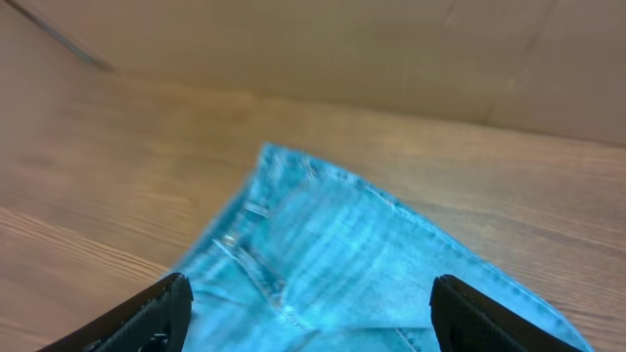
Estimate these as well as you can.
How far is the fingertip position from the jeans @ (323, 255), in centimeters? 33.3 centimeters.
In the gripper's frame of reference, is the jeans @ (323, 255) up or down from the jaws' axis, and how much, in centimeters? Down: 20.0 centimeters.
